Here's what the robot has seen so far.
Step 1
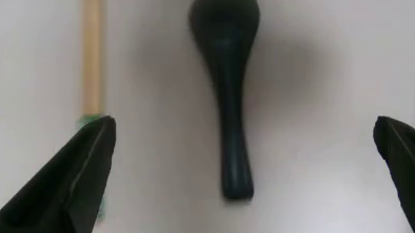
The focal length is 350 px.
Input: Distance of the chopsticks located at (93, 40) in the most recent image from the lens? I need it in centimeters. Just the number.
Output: 25
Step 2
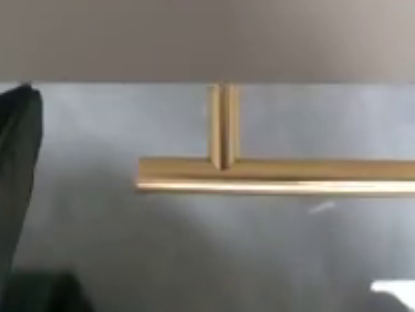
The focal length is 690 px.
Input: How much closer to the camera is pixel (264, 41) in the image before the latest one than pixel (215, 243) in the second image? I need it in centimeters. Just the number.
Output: 41
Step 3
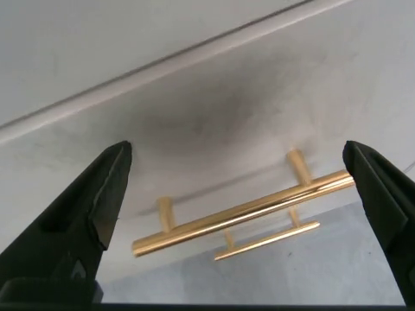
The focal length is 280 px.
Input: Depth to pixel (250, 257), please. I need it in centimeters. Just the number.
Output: 59
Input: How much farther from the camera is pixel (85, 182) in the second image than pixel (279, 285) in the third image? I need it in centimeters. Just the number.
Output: 9
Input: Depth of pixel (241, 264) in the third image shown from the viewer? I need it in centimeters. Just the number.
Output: 60
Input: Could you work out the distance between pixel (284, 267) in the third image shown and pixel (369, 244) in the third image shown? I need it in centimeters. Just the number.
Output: 17
